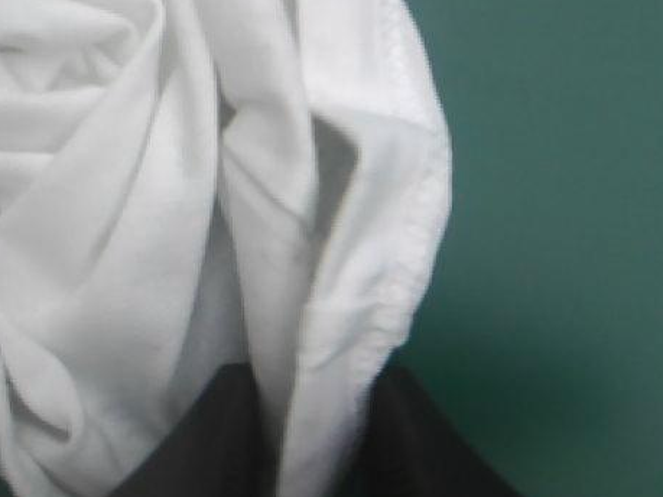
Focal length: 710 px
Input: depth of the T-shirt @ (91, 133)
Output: around 107 mm
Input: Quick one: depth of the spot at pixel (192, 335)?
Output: around 119 mm
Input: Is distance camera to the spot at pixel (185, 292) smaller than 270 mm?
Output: yes
